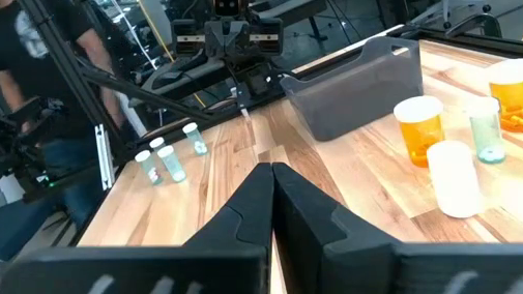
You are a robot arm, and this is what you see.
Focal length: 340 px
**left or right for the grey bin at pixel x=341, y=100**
right

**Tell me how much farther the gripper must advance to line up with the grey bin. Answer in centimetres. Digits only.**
35.1

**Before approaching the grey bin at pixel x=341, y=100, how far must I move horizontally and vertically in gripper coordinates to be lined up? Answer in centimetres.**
right: 12.4, down: 8.7

